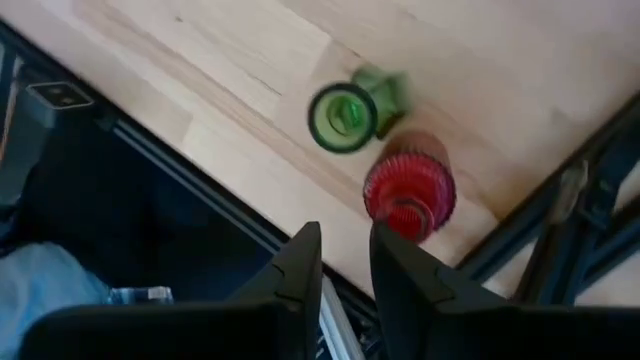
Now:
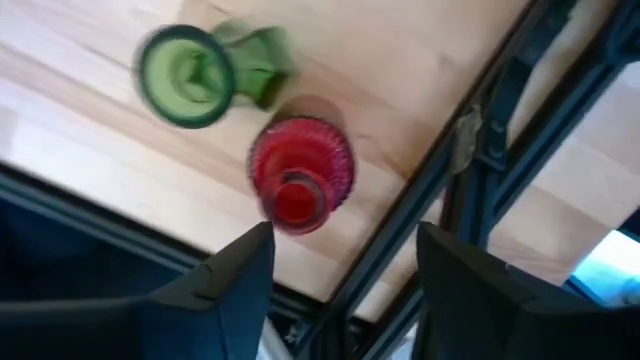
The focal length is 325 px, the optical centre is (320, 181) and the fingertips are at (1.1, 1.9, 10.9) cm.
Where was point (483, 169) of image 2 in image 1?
[583, 225]
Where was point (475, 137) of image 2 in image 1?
[578, 193]
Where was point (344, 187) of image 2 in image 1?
[443, 217]
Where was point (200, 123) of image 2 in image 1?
[341, 151]
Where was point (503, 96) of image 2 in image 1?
[617, 159]
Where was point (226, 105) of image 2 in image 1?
[364, 141]
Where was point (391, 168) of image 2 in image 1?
[486, 207]
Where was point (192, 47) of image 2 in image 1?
[349, 97]
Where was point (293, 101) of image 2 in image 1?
[405, 134]
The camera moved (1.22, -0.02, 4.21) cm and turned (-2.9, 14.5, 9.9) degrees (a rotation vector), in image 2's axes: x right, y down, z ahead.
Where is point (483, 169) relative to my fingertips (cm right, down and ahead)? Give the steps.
Match in image 1: (583, 225)
Lens distortion: small, but the point shifts too little to triangulate reliably
Depth by eye ≈ 19.2 cm
Right of the camera = (x − centre x) × depth / focal length = (483 − 320) × 19.2 / 325 = 9.6 cm
Down from the camera = (y − centre y) × depth / focal length = (169 − 181) × 19.2 / 325 = -0.7 cm
From the fingertips = (right, down, depth) − fingertips = (9.6, -0.7, 19.2) − (1.1, 1.9, 10.9) = (8.5, -2.6, 8.3) cm
Between the fingers? no
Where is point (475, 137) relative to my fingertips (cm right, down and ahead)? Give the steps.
Match in image 1: (578, 193)
Lens distortion: small, but the point shifts too little to triangulate reliably
Depth by eye ≈ 20.1 cm
Right of the camera = (x − centre x) × depth / focal length = (475 − 320) × 20.1 / 325 = 9.6 cm
Down from the camera = (y − centre y) × depth / focal length = (137 − 181) × 20.1 / 325 = -2.7 cm
From the fingertips = (right, down, depth) − fingertips = (9.6, -2.7, 20.1) − (1.1, 1.9, 10.9) = (8.5, -4.6, 9.2) cm
Between the fingers? no
